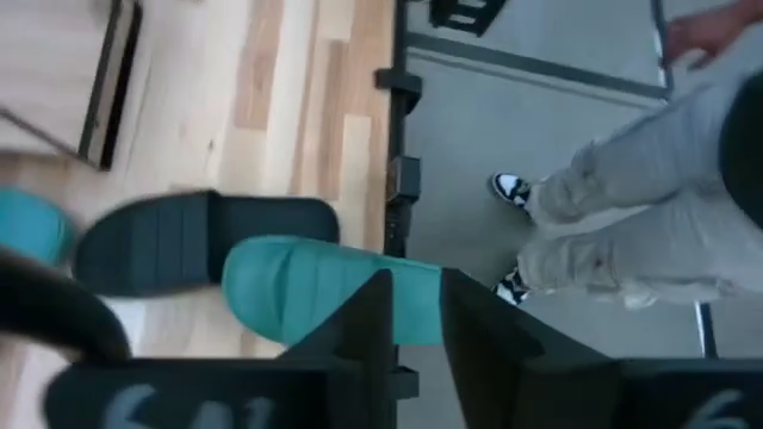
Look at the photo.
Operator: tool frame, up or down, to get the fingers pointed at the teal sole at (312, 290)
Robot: Down
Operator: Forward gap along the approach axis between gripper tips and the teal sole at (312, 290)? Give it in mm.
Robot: About 208 mm
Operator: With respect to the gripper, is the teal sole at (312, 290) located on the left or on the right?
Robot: Left
